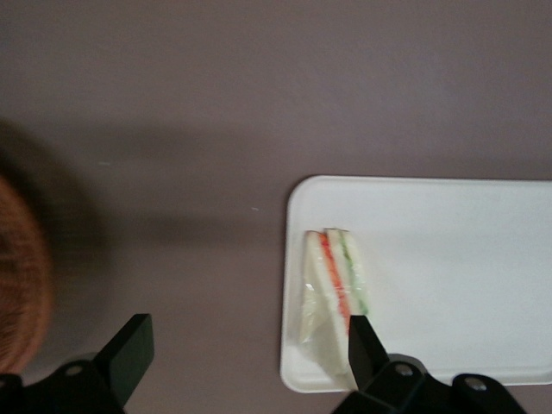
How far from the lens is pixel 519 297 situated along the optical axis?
40.1 centimetres

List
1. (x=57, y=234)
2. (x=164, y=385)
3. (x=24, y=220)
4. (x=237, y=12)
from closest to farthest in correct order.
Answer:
(x=24, y=220), (x=237, y=12), (x=57, y=234), (x=164, y=385)

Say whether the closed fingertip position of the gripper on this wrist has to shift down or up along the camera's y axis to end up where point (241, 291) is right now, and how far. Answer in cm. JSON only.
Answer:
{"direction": "down", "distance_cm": 3.7}

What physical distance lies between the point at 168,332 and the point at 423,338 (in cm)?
30.2

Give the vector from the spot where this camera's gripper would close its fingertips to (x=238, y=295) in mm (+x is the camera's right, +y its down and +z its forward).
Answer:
(-32, 41, 208)

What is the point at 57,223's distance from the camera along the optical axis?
0.33 meters

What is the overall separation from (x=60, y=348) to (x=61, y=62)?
297mm

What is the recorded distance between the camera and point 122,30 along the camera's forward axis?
0.952 ft

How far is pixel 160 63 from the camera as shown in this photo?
0.30 metres

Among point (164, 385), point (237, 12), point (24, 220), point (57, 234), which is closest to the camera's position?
point (24, 220)

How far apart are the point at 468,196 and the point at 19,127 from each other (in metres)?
0.45

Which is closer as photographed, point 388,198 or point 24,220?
point 24,220

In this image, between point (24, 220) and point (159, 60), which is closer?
point (24, 220)

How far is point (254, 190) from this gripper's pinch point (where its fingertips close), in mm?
191

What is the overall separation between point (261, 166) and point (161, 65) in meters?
0.13

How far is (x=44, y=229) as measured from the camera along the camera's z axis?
13.00 inches

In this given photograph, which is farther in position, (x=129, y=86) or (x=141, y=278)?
(x=141, y=278)

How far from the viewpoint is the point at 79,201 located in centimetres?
32.6

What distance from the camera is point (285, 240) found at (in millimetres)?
357

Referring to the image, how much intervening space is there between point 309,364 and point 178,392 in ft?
0.53

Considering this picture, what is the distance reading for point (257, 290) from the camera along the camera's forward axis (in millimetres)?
371

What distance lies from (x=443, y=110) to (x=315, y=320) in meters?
0.26

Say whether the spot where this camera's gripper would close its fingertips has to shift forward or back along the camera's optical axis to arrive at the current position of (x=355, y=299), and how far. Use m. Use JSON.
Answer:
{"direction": "forward", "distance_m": 0.160}

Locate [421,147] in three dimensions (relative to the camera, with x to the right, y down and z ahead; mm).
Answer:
(146, -65, 340)

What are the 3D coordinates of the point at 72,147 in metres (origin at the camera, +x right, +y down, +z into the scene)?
(-0.193, -0.061, 0.312)

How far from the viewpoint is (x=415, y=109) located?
12.96 inches

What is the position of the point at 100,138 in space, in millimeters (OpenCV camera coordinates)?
(-167, -69, 312)
